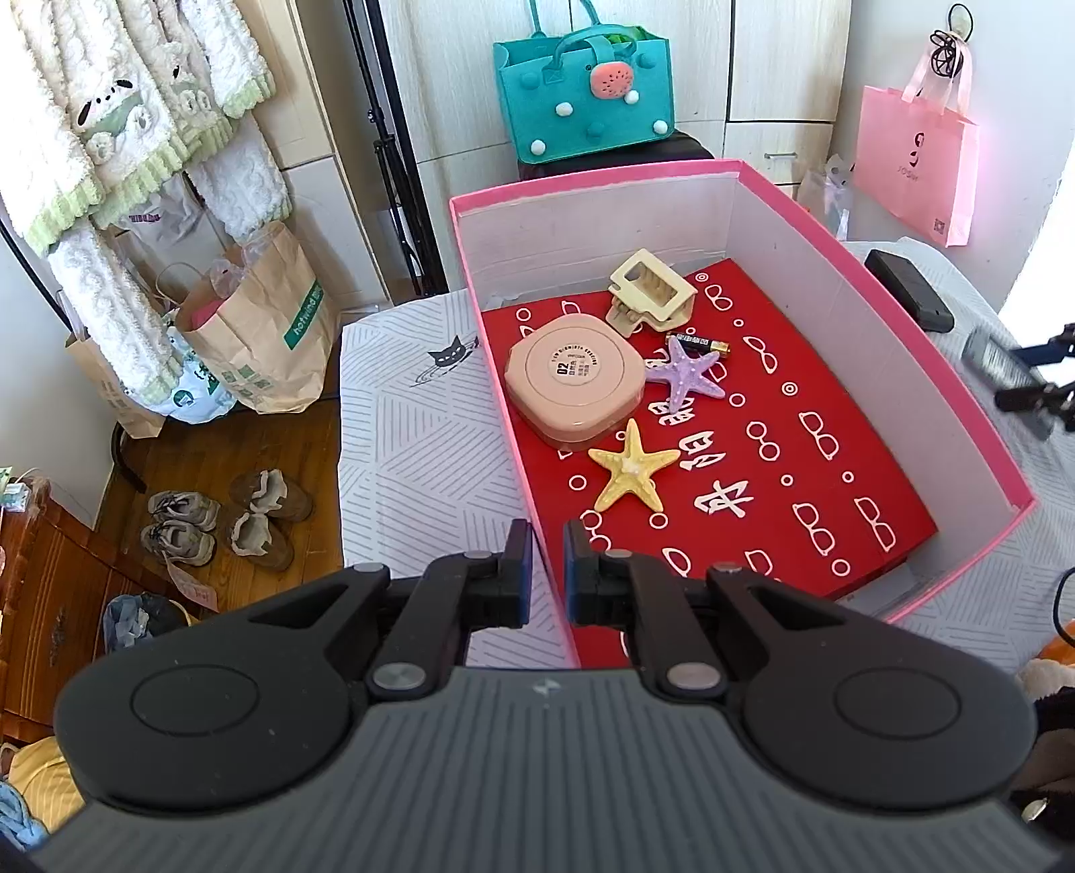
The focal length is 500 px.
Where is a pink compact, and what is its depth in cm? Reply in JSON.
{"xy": [576, 380], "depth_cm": 28.2}
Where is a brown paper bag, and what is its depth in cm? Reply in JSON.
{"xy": [267, 344], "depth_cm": 87.0}
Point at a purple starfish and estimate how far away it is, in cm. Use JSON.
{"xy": [684, 374], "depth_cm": 30.1}
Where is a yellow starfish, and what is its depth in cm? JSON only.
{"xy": [632, 468], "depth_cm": 26.1}
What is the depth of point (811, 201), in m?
1.093
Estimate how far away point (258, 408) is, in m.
0.963
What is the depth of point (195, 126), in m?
0.572
